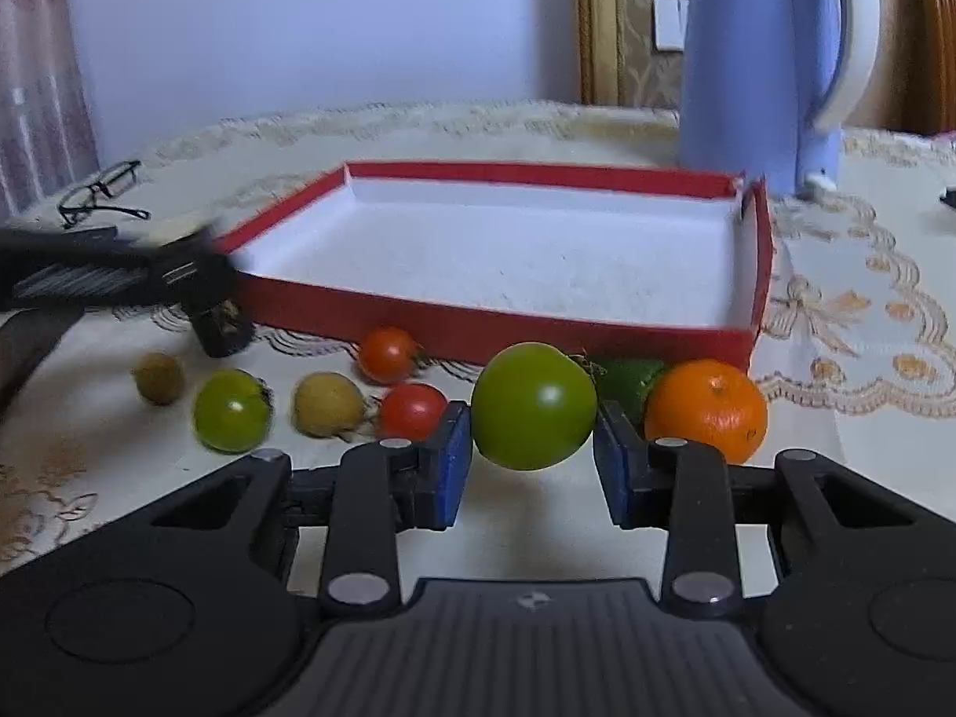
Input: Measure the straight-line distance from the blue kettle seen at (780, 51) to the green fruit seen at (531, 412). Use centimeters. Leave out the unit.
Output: 37.8
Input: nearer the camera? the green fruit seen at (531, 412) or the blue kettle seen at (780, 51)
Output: green fruit
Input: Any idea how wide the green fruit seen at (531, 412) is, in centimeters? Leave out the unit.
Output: 3.0
